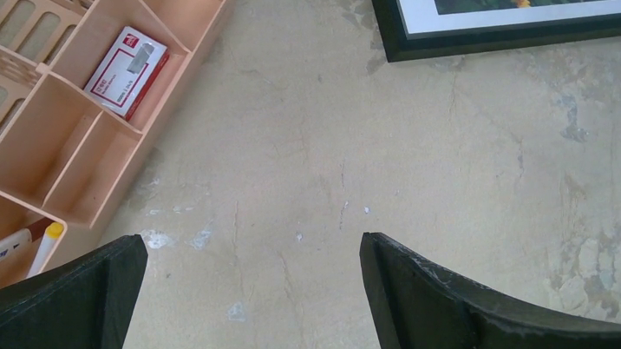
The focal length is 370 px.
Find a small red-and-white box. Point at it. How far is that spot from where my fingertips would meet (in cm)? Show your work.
Where the fingertips would meet: pixel (253, 242), depth ≈ 14.8 cm
Small red-and-white box: pixel (135, 58), depth ≈ 29.7 cm
Ahead = object depth − fingertip depth = 29.7 − 14.8 = 14.9 cm
Right of the fingertips ≈ -10.2 cm
Down from the fingertips ≈ -12.1 cm
Total distance = √(ahead² + right² + down²) = √(14.9² + (-10.2)² + (-12.1)²) = 21.7 cm
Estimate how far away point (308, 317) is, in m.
0.328
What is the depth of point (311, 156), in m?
0.354
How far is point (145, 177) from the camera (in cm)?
32.4
